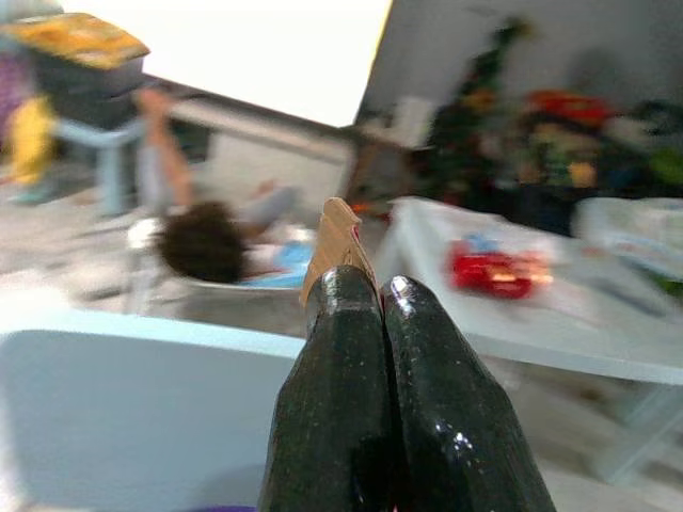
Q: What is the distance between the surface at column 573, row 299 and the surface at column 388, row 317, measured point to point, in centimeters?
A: 100.0 centimeters
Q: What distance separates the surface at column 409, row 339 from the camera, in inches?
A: 2.7 inches
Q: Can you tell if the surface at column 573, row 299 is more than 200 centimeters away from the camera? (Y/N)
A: N
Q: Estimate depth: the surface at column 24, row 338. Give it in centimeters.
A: 30.9 centimeters
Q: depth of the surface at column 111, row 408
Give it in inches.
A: 13.4 inches
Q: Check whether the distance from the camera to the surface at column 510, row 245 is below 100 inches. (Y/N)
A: Y
